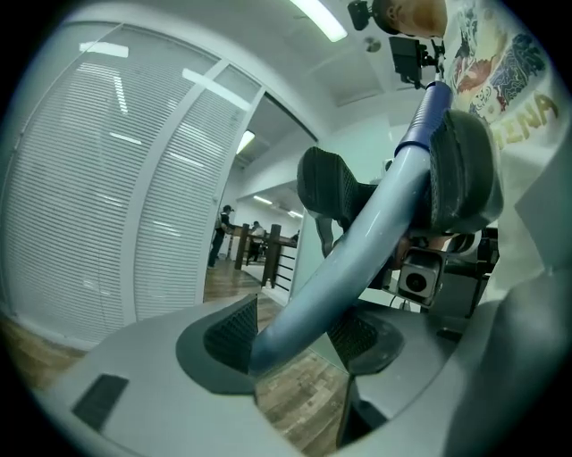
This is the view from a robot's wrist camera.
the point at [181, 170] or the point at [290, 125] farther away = the point at [290, 125]
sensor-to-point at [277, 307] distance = 1.86 m
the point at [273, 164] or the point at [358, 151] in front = the point at [358, 151]
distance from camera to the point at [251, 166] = 4.20 m
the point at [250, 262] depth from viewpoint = 4.16 m
